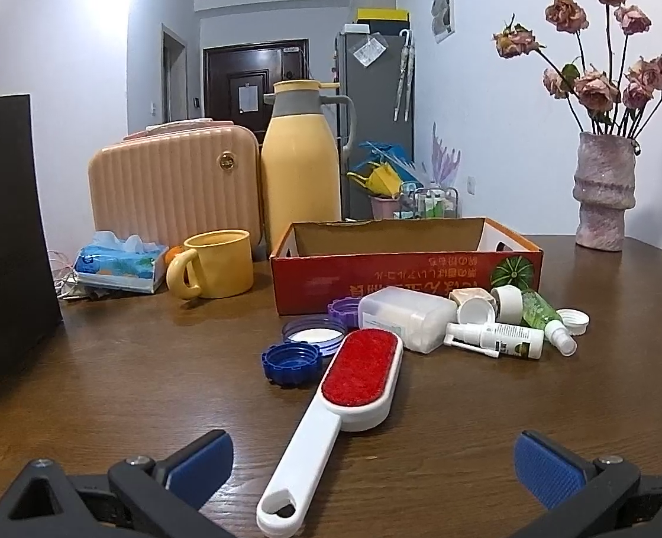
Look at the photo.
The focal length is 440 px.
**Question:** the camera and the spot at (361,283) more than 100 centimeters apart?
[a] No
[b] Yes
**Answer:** a

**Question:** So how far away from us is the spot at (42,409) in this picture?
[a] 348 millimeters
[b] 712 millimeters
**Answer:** a

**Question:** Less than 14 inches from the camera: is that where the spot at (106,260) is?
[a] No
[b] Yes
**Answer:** a

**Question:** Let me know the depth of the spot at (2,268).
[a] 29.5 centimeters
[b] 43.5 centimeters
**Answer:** b

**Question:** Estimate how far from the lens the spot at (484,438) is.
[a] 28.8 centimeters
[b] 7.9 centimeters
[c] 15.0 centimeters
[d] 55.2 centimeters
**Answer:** a

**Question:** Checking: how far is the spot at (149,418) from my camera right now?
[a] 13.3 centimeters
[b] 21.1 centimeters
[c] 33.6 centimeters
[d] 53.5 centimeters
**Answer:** c

